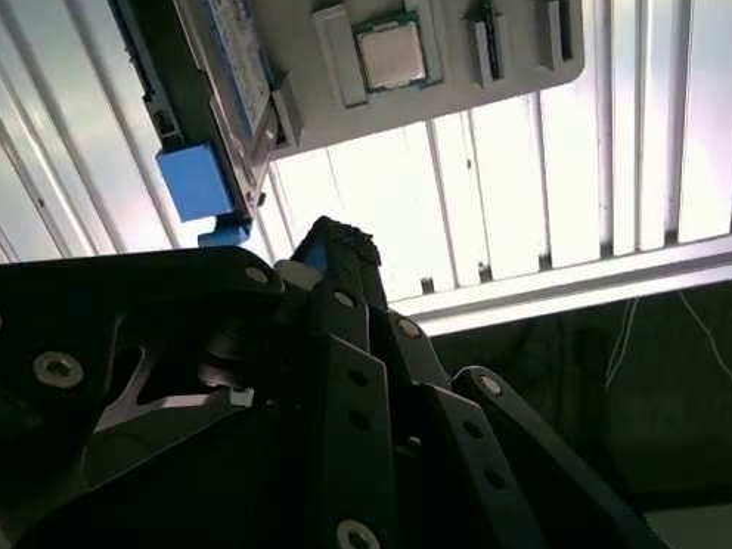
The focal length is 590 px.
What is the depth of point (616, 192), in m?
0.37
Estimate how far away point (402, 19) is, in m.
0.30
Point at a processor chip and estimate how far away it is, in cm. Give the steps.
Pixel: (390, 47)
Opposite edges: (385, 22), (398, 86)
Span in the image = √((398 - 385)² + (86 - 22)²) = 65 px
Physical span ≈ 3.3 cm
Depth = focal length × physical span / span in the image = 590 × 3.3 / 65 = 30.0 cm
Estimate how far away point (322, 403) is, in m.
0.08
